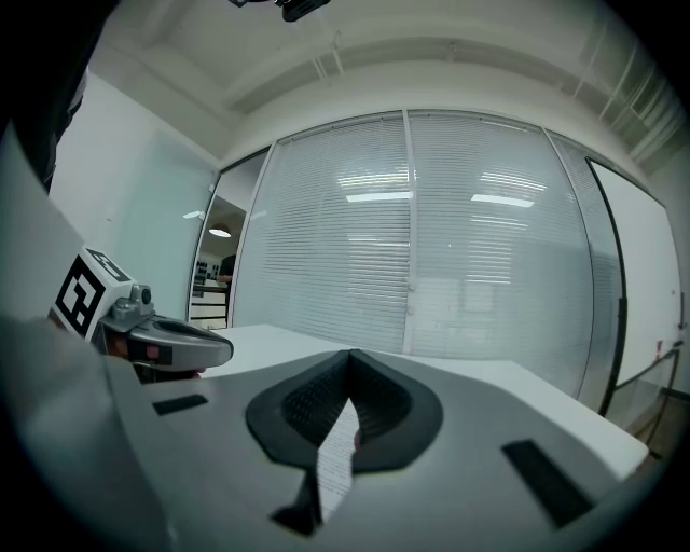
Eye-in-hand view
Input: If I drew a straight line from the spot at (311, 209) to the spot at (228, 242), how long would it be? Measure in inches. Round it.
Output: Roughly 79 inches.
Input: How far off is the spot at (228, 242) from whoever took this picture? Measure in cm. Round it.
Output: I'd estimate 209 centimetres.
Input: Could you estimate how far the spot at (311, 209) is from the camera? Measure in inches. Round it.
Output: Its depth is about 35 inches.
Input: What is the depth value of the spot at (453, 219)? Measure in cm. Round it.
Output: It's about 63 centimetres away.
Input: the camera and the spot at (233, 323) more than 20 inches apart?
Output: yes
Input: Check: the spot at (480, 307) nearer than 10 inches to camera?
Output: no
